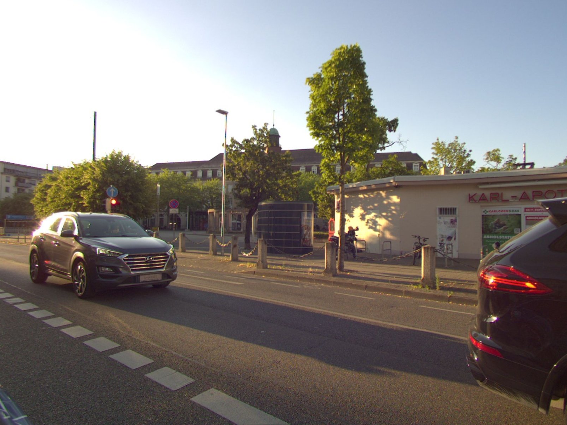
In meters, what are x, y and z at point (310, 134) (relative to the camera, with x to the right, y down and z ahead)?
(0.84, -2.39, 11.13)

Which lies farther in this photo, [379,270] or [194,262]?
[194,262]

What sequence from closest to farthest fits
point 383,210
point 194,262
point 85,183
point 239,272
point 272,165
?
point 239,272, point 194,262, point 383,210, point 272,165, point 85,183

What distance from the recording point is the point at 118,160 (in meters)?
28.6

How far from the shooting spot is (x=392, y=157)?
29485 millimetres

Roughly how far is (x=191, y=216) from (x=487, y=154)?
5821 cm

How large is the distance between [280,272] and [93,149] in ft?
82.7

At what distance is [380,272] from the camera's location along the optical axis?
11.5 metres

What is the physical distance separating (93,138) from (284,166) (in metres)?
18.1

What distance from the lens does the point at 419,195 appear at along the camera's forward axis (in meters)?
18.2

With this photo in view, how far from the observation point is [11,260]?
44.5 ft

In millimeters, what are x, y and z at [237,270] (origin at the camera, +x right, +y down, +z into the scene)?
(-1643, 2033, 12630)

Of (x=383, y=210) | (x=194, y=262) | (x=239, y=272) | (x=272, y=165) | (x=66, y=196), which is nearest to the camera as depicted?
(x=239, y=272)

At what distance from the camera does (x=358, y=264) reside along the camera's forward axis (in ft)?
46.3

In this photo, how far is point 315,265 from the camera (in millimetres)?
13583

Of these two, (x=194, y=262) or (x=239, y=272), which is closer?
(x=239, y=272)

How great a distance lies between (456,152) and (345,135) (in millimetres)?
26789

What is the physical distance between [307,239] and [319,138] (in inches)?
308

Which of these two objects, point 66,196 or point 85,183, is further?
point 66,196

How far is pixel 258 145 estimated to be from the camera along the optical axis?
2317cm

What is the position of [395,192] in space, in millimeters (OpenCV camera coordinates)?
(5863, -1038, 18795)

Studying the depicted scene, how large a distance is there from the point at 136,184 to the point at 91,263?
24148 millimetres

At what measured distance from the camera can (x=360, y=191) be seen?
21.0 meters
